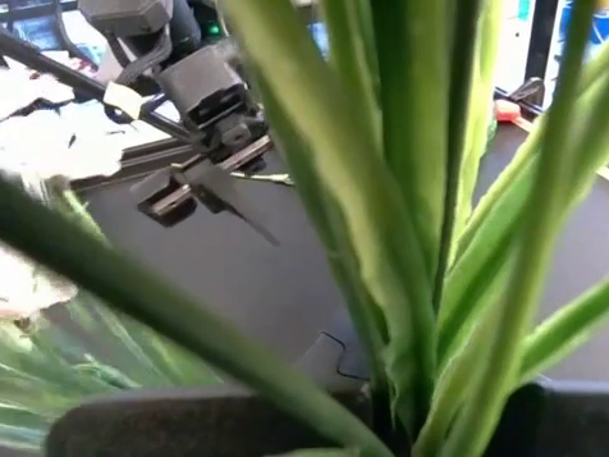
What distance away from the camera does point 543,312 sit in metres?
0.36

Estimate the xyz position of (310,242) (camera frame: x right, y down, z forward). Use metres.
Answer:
(0.009, 0.017, 0.495)

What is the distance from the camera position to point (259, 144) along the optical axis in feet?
1.10

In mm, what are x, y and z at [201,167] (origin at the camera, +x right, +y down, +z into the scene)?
(-76, -46, 323)

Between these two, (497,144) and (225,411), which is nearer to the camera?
(225,411)

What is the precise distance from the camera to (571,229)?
0.43m

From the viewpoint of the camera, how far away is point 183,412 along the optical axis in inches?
1.47

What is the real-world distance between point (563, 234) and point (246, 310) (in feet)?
1.16

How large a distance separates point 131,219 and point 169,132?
16.7 cm

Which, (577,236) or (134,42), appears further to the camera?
(577,236)

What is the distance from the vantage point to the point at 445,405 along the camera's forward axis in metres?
0.06

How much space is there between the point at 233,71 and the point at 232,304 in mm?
241

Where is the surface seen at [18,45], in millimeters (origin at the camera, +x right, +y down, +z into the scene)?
(-362, -234, 573)

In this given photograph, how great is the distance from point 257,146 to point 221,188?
46 mm

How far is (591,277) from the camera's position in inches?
14.91

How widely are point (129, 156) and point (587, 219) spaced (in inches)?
26.95

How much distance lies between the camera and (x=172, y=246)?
1.762ft

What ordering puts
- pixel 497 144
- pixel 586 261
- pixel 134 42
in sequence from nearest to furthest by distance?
pixel 134 42
pixel 586 261
pixel 497 144

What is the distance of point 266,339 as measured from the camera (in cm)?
39.7

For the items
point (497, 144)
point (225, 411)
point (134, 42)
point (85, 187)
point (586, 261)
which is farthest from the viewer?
point (85, 187)

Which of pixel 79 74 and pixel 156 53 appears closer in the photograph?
pixel 156 53

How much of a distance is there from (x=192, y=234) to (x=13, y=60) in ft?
1.06

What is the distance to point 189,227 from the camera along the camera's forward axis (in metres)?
0.56
